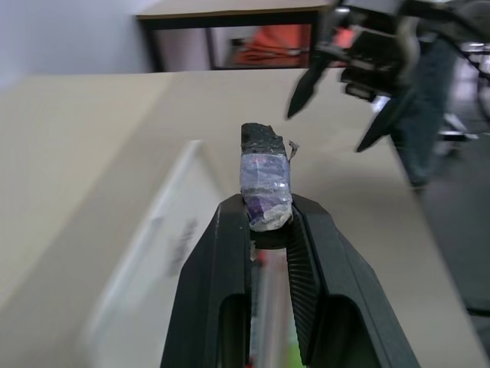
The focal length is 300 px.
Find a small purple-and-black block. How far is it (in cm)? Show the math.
Position in the image: (265, 180)
Opposite edges: (239, 178), (289, 175)
Apparent span = √((289 - 239)² + (178 - 175)²) = 50 px
True span ≈ 1.6 cm
Distance = focal length × true span / apparent span = 300 × 1.6 / 50 = 9.6 cm
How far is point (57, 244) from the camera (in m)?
0.310
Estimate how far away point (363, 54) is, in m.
0.262
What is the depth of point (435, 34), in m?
0.258
